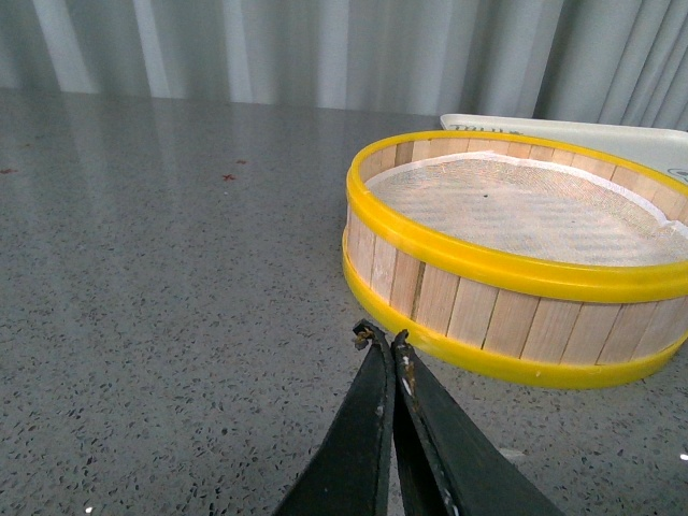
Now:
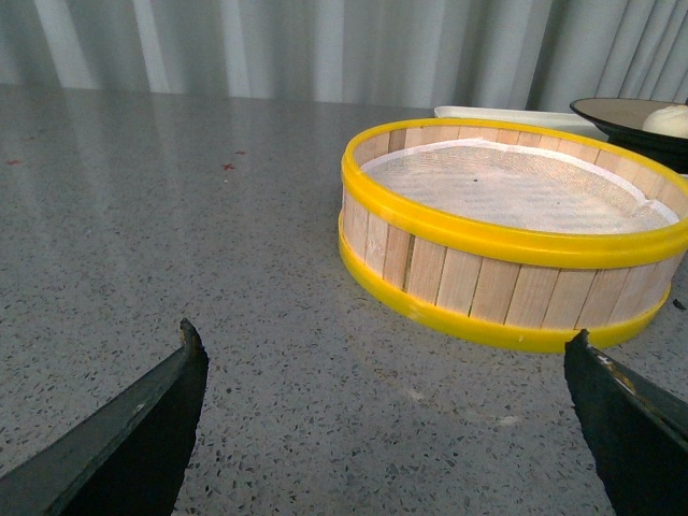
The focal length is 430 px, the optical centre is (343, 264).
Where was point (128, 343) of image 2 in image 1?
[118, 375]
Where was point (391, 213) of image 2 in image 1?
[399, 237]
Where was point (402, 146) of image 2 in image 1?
[409, 159]
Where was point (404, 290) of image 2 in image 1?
[413, 319]
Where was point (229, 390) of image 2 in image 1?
[225, 431]
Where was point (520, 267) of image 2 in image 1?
[539, 300]
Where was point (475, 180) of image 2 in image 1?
[485, 195]
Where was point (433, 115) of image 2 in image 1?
[440, 124]
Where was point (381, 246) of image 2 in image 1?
[388, 272]
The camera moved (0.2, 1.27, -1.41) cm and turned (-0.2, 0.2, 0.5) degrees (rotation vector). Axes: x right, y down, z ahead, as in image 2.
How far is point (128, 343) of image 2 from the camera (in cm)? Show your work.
Match in image 1: (118, 375)
Lens distortion: small
With the camera's turn undone = (118, 375) rotated by (0.2, -0.2, -0.5) degrees = (117, 376)
Shift in y = 376 - 343 = 33 px
Pixels from centre = 376 - 264 = 112 px
Depth = (focal length * move down - pixels from centre * move ahead) / shift = (430 * 1.27 - 112 * (-1.41)) / 33 = (546.1 - (-157.92)) / 33 = 704.02 / 33 = 21.3 cm
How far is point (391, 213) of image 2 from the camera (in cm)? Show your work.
Match in image 1: (399, 237)
Lens distortion: small
With the camera's turn undone = (399, 237) rotated by (0.2, -0.2, -0.5) degrees = (397, 235)
Shift in y = 235 - 213 = 22 px
Pixels from centre = 235 - 264 = -29 px
Depth = (focal length * move down - pixels from centre * move ahead) / shift = (430 * 1.27 - (-29) * (-1.41)) / 22 = (546.1 - 40.89) / 22 = 505.21 / 22 = 23.0 cm
